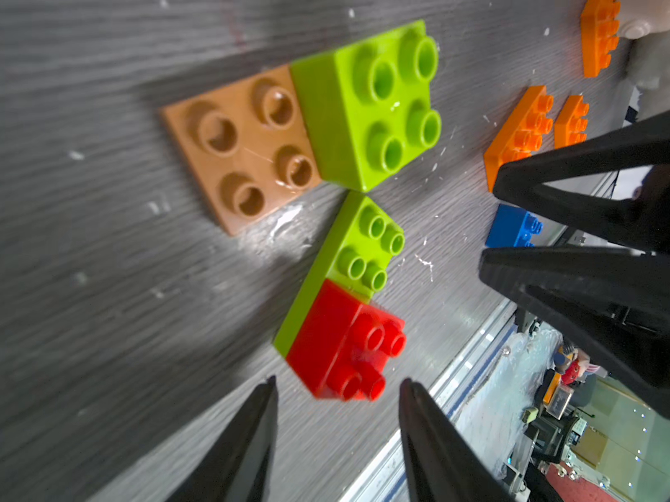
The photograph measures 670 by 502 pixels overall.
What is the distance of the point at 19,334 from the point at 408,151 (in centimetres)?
9.8

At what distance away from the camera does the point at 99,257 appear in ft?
0.211

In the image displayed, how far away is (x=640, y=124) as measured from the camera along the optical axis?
0.102 metres

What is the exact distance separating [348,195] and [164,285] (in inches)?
2.58

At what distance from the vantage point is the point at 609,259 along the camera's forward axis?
0.082 meters

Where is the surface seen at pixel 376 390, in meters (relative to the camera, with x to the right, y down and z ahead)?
(0.014, 0.042, 0.093)

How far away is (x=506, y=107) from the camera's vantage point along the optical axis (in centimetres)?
17.1

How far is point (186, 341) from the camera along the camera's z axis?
84 millimetres

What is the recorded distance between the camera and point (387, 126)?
71mm

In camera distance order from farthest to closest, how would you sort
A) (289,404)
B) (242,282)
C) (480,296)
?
(480,296)
(289,404)
(242,282)

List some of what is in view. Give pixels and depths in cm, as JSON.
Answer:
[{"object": "lime green square studded brick", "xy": [369, 103], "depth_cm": 6.5}, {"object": "red square studded plastic brick", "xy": [342, 348], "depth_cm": 8.6}]

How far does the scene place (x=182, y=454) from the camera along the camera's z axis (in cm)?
9.5

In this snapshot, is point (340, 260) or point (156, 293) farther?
point (340, 260)

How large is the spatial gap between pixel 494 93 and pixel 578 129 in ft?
0.457

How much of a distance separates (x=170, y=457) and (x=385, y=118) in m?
0.117

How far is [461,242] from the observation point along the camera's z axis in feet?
0.605

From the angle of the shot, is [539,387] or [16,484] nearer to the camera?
[16,484]

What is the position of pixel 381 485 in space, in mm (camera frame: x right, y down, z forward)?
(35, 164, 214)
